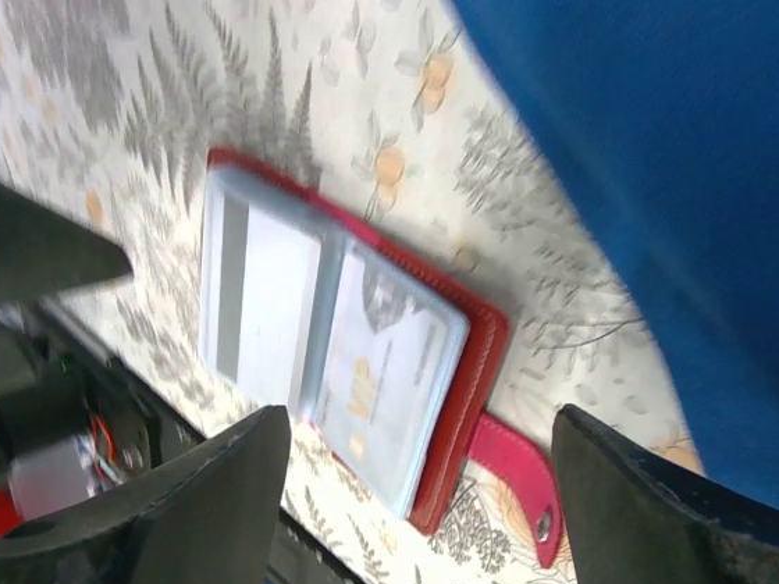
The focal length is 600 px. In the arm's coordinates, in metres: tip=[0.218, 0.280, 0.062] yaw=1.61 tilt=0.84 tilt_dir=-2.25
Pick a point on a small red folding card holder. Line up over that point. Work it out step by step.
Small red folding card holder: pixel (470, 434)
Where the gripper would land: (536, 349)
Gap right in the picture ≈ -0.021 m
Gap up in the picture ≈ -0.036 m
Picture right, in the arm's axes = (cos(yaw), sin(yaw)) = (cos(1.61), sin(1.61)) = (-0.039, 0.999)
Picture up, in the arm's axes = (-sin(yaw), cos(yaw)) = (-0.999, -0.039)
Move = gap right × picture right + gap up × picture up = -0.021 × (-0.039, 0.999) + (-0.036) × (-0.999, -0.039) = (0.037, -0.020) m
Target = tip + move = (0.218, 0.280) + (0.037, -0.020) = (0.255, 0.260) m
Length of the move = √(0.037² + (-0.020)²) = 0.042 m
Lined up before moving (within 0.02 m)? 0.042 ≥ 0.02, so no
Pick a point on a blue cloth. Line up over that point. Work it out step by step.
Blue cloth: pixel (769, 135)
Where the gripper would land: (536, 349)
Gap right in the picture ≈ 0.061 m
Gap up in the picture ≈ 0.066 m
Picture right, in the arm's axes = (cos(yaw), sin(yaw)) = (cos(1.61), sin(1.61)) = (-0.039, 0.999)
Picture up, in the arm's axes = (-sin(yaw), cos(yaw)) = (-0.999, -0.039)
Move = gap right × picture right + gap up × picture up = 0.061 × (-0.039, 0.999) + 0.066 × (-0.999, -0.039) = (-0.068, 0.058) m
Target = tip + move = (0.218, 0.280) + (-0.068, 0.058) = (0.150, 0.338) m
Length of the move = √((-0.068)² + 0.058²) = 0.089 m
Lined up before moving (within 0.02 m)? 0.089 ≥ 0.02, so no
